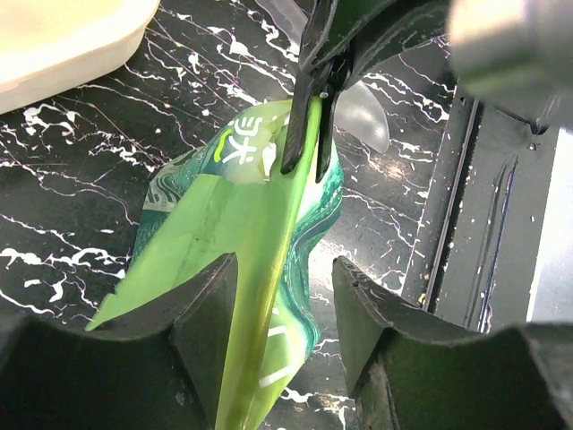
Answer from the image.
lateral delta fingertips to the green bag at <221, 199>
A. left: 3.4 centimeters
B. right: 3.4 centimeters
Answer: A
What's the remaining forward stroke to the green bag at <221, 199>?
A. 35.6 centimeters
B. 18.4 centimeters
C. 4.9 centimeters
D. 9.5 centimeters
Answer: C
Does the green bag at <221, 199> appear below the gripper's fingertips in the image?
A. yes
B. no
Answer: B
